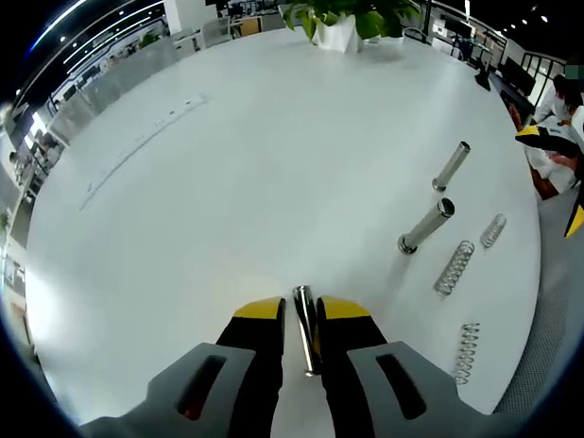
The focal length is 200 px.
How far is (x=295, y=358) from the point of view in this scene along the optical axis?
0.107m

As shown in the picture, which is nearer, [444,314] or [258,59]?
[444,314]

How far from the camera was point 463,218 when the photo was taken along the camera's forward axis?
144 mm

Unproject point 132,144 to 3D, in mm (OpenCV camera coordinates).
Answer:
(-267, -121, 238)

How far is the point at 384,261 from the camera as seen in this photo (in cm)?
13.4

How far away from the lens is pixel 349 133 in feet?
0.669

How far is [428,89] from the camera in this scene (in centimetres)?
29.0

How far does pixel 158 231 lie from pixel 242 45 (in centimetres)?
74.9

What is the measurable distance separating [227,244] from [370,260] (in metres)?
0.108

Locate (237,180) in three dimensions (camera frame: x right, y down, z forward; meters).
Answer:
(-0.050, -0.035, 0.178)

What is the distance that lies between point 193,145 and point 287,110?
5.03 inches

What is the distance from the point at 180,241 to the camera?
0.497ft

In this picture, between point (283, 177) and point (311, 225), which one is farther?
point (283, 177)

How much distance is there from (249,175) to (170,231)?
0.090m

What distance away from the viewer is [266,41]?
527 millimetres

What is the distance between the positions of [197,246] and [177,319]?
62 millimetres

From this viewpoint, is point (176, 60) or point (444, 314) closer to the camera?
point (444, 314)

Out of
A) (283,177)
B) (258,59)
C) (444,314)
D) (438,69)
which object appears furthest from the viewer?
(438,69)

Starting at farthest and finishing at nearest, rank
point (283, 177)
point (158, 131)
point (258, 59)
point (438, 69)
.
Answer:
1. point (438, 69)
2. point (258, 59)
3. point (158, 131)
4. point (283, 177)

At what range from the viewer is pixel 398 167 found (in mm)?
177

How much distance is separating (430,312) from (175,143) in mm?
326

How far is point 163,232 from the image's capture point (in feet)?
0.512

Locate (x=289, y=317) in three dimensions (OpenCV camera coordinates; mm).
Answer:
(-2, 66, 121)
